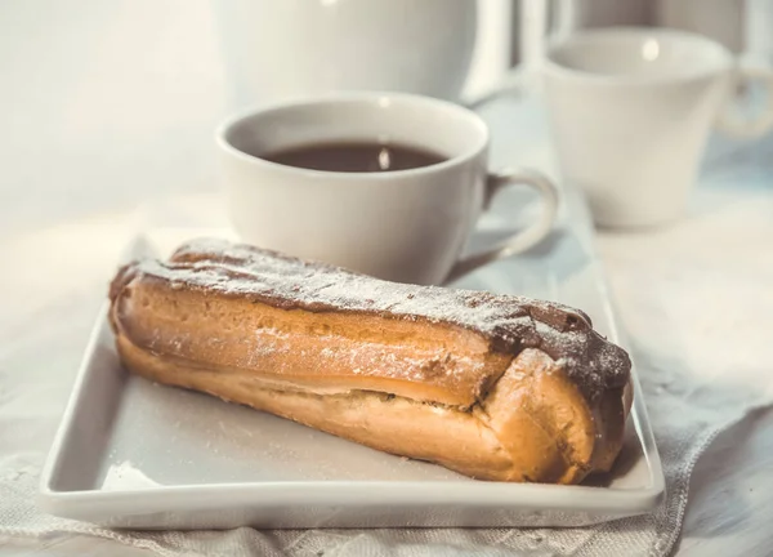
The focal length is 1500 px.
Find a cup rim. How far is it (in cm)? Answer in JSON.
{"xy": [352, 99], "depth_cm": 50.6}
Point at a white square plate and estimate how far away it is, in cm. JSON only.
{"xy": [313, 468], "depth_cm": 38.3}
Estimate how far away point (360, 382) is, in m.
0.38
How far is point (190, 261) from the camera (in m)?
0.43
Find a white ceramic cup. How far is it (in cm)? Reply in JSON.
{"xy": [371, 201], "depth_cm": 44.6}
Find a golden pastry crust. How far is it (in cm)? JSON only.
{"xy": [381, 360], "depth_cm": 38.0}
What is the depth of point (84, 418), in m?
0.39
